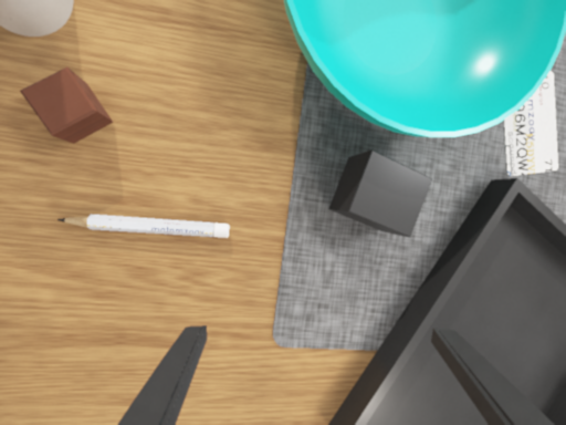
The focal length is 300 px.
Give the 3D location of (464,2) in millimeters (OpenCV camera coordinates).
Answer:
(140, -161, 230)

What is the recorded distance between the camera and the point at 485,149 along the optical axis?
252 mm

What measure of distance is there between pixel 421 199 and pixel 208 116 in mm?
156

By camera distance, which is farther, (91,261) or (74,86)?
(91,261)

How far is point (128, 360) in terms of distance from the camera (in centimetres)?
20.6

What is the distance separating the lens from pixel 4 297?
0.189m

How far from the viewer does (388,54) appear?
0.741 feet

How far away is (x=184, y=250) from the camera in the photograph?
209 millimetres

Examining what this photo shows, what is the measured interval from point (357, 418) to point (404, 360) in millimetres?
54

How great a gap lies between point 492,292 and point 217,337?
0.761 ft

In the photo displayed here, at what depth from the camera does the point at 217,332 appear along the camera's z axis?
0.217 m

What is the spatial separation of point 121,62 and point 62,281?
0.148 meters

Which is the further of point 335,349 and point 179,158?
point 335,349

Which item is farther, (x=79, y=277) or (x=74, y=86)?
(x=79, y=277)

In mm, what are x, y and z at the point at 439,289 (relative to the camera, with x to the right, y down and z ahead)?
(119, 58, 227)

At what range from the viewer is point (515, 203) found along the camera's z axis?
24.7cm

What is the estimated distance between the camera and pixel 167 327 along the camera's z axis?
210mm

